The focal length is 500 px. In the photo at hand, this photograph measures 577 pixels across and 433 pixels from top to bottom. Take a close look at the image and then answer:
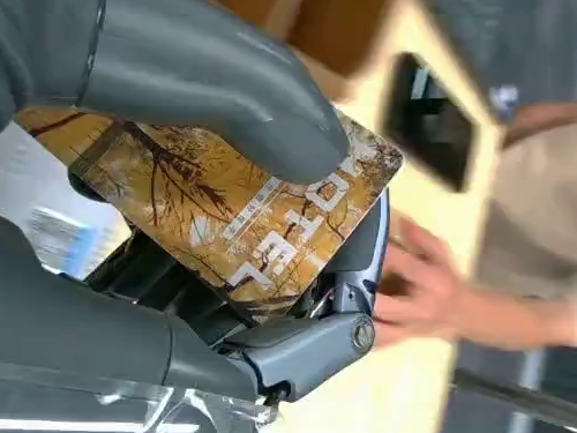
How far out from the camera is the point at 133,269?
5.30 inches

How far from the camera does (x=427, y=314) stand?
36.6 cm

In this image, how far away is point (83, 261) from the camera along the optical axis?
214 millimetres

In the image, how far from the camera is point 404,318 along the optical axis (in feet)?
1.161

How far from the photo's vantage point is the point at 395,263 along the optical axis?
358 mm

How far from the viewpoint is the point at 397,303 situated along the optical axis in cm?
35.0

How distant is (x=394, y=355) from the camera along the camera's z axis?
1.452 feet

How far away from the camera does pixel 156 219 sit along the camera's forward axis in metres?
0.120

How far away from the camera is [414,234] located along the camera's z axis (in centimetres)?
37.9
